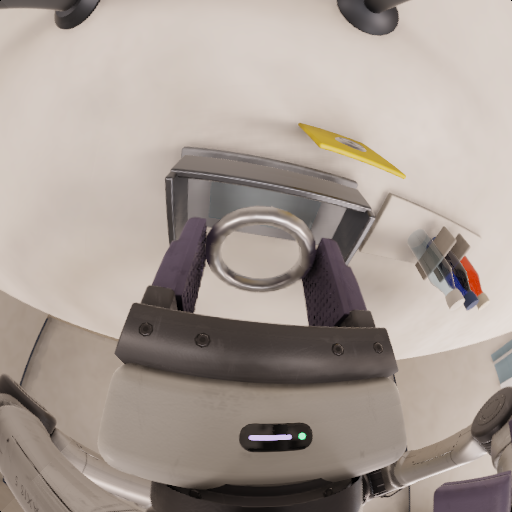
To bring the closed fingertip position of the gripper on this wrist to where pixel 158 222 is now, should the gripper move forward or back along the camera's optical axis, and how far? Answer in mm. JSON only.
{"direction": "forward", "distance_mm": 80}

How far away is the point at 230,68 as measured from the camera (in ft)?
0.38

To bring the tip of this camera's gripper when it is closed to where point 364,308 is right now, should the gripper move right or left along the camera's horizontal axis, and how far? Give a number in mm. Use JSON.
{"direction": "right", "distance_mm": 46}

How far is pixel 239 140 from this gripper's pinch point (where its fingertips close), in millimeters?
94

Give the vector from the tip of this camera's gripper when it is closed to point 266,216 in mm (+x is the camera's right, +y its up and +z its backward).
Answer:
(3, 17, 28)

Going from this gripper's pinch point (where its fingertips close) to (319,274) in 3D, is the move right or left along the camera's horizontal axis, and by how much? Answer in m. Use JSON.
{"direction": "right", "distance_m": 0.033}

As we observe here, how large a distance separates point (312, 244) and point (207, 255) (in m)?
0.06

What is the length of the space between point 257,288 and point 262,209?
0.06m

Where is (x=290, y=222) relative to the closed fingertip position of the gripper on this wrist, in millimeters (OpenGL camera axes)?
(15, 14, 25)

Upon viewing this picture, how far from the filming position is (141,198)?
0.19 meters

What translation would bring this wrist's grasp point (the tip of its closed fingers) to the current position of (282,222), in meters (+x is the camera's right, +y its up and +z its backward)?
(0.011, 0.014, 0.026)

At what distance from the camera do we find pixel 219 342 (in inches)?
2.35

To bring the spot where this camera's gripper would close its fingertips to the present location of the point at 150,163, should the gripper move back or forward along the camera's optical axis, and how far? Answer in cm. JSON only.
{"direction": "forward", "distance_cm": 3.5}

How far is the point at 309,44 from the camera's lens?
3.90 inches

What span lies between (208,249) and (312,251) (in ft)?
0.19

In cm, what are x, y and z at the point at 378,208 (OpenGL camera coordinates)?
(12.4, 4.8, -19.3)

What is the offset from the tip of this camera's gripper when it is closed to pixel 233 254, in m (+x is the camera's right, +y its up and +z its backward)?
(-0.027, -0.001, -0.109)

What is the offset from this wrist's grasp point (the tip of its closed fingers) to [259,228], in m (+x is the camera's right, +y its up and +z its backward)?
(0.001, 0.023, -0.071)

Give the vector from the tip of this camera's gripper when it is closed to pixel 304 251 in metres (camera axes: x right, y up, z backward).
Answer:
(0.025, 0.000, 0.013)

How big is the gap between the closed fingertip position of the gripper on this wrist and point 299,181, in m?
0.05
